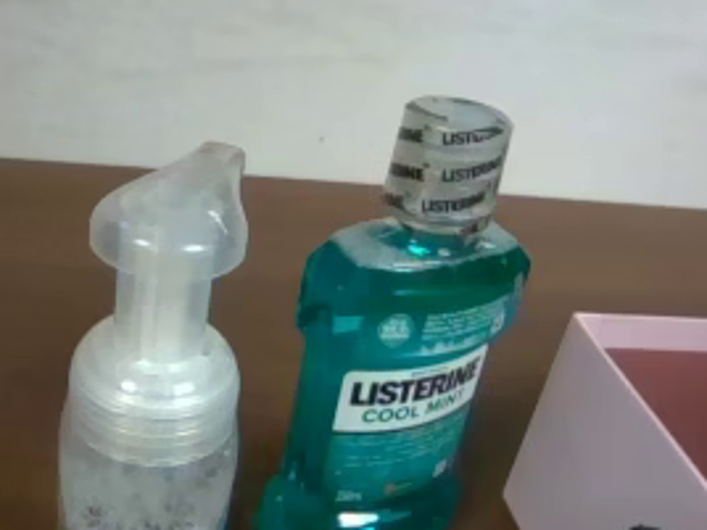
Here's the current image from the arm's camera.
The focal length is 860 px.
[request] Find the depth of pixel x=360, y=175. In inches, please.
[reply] 25.6 in from the camera.
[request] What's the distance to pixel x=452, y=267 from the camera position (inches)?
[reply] It's about 10.2 in away.
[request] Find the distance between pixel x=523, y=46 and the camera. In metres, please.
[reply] Close to 0.626 m.
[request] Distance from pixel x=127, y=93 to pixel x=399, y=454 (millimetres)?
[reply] Around 383 mm, point to point.
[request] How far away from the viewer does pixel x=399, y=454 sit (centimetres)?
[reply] That's 29.1 cm.
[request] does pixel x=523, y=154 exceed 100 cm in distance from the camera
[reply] No.
